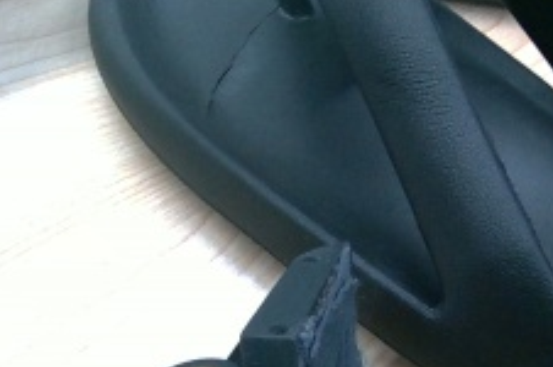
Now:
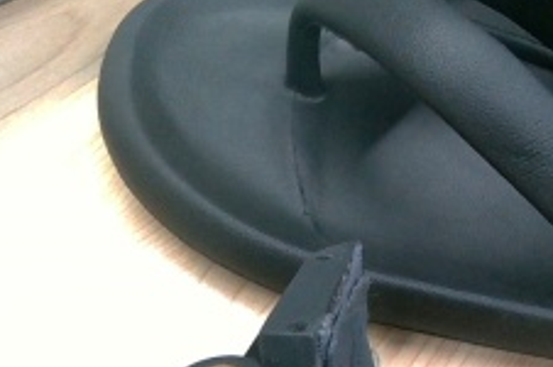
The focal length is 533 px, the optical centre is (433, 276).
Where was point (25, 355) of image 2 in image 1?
[128, 225]
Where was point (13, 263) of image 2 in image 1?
[121, 149]
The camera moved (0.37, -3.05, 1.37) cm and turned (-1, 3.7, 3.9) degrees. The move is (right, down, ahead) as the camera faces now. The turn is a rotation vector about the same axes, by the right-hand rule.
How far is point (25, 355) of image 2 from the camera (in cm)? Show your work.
Match in image 1: (128, 225)
Lens distortion: small
Without the rotation = (128, 225) rotated by (1, -3.7, -3.9) degrees = (77, 236)
Shift in y = 236 - 355 = -119 px
Pixels from centre = 236 - 276 = -40 px
Depth = (focal length * move down - pixels from centre * move ahead) / shift = (533 * (-3.05) - (-40) * 1.37) / (-119) = (-1625.65 - (-54.8)) / (-119) = -1570.85 / (-119) = 13.2 cm
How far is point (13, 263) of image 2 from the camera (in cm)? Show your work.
Match in image 1: (121, 149)
Lens distortion: small
Without the rotation = (121, 149) rotated by (1, -3.7, -3.9) degrees = (63, 157)
Shift in y = 157 - 263 = -106 px
Pixels from centre = 157 - 276 = -119 px
Depth = (focal length * move down - pixels from centre * move ahead) / shift = (533 * (-3.05) - (-119) * 1.37) / (-106) = (-1625.65 - (-163.03)) / (-106) = -1462.62 / (-106) = 13.8 cm
